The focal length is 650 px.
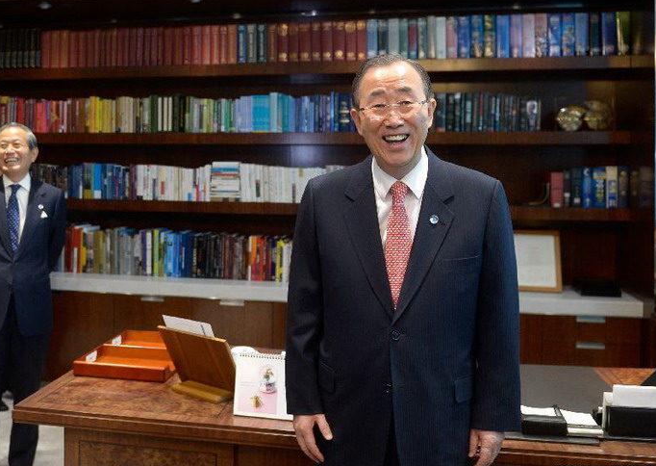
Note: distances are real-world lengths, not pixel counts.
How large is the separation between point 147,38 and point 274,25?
2.53ft

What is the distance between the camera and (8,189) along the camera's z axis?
2809mm

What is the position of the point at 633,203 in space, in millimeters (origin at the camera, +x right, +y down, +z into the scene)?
(1644, -158, 3541)

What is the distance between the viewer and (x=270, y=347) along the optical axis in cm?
364

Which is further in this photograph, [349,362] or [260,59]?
[260,59]

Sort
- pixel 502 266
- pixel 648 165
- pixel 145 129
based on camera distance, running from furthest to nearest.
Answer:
pixel 145 129 > pixel 648 165 > pixel 502 266

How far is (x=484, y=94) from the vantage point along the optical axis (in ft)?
11.9

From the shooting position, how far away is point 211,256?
3869 millimetres

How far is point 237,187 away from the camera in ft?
12.5

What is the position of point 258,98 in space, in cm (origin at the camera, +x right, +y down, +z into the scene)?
(-41, -78, 378)

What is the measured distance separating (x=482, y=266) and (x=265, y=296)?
7.85 ft

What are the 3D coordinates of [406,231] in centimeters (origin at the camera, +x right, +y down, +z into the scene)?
(17, 0, 140)

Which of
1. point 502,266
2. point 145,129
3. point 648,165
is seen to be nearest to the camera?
point 502,266

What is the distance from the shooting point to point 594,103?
3627 mm

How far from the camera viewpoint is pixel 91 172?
3971mm

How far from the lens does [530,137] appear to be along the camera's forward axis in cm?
354

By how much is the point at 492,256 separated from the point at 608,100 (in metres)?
2.85

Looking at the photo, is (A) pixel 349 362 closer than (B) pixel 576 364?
Yes

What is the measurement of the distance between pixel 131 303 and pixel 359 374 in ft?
8.85

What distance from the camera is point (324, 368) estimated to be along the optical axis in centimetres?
142

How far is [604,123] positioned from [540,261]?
834 mm

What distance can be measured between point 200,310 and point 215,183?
748mm
